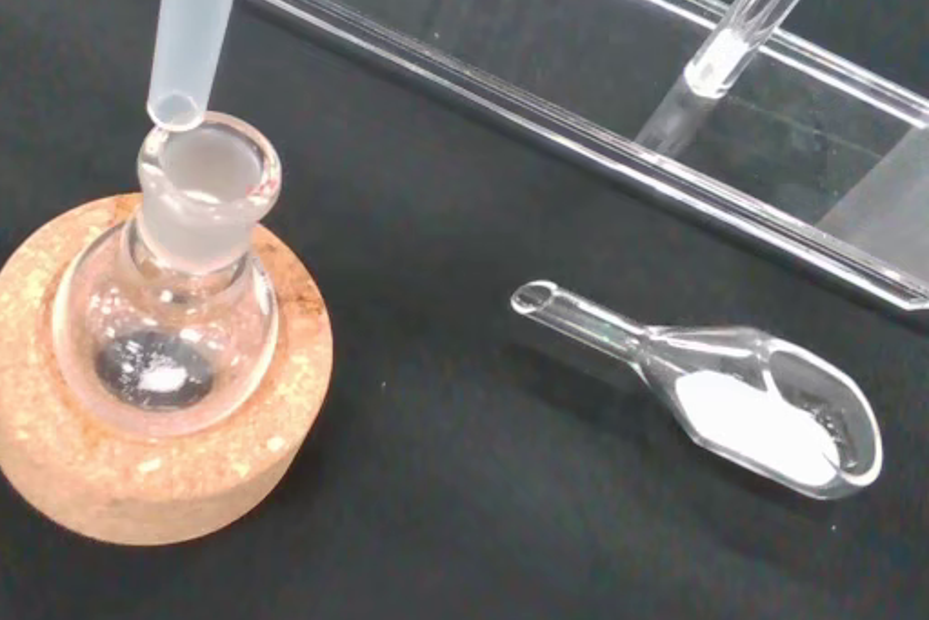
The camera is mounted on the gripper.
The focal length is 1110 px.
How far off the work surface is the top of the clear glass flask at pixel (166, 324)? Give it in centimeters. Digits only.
9.2
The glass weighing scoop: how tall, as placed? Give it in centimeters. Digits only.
2.7
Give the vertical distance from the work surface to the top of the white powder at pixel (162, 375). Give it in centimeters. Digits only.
3.7
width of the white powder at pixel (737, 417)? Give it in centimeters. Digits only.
1.8
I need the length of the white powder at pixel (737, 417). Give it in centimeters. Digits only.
4.8
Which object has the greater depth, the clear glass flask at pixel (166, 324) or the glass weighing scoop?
glass weighing scoop
